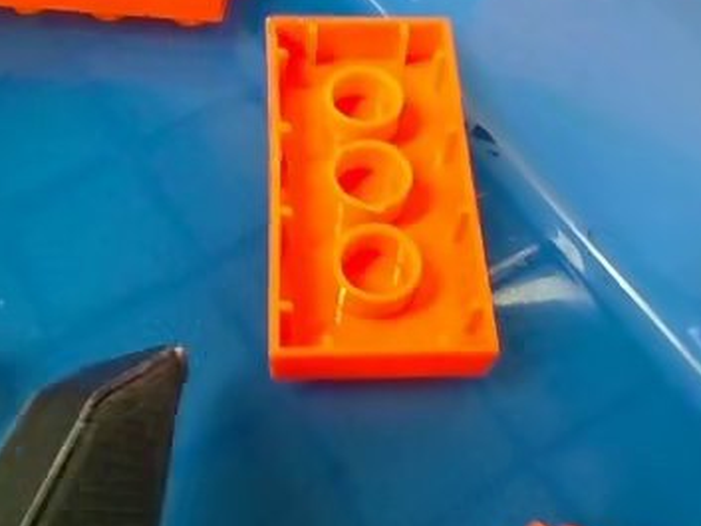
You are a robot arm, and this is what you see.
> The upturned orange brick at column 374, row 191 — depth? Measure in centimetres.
12.1 centimetres
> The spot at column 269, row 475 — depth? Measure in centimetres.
10.5 centimetres
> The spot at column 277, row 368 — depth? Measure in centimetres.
10.5 centimetres
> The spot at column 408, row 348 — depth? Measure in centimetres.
10.5 centimetres
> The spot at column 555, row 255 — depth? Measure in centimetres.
12.8 centimetres
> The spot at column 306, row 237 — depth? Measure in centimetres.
11.6 centimetres
